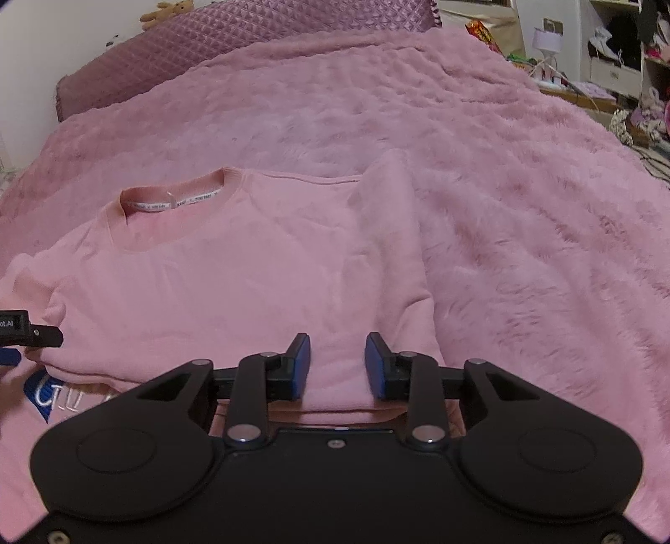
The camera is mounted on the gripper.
**Question:** Looking at this photo, would you say the spot at pixel column 473, row 245 is nearer to the camera than the spot at pixel column 452, row 200? Return a boolean.
**Answer:** true

**Question:** Distance of the spot at pixel column 238, row 293 from the lens in centimetres?
**Answer:** 19.0 cm

**Question:** How long would a straight line from the spot at pixel column 555, row 138 to the spot at pixel column 528, row 287 be in centimetres?
**Answer:** 31.3 cm

**Question:** By what amount is the spot at pixel column 554, row 234 deeper than the spot at pixel column 528, row 287 in centimetres?
**Answer:** 3.8 cm

**Question:** What depth does the camera see the spot at pixel column 276, row 80 at in centimetres?
**Answer:** 82.2 cm

**Question:** How far into the scene is the spot at pixel column 555, row 138, counting from the camera in centimetres?
**Answer:** 32.5 cm

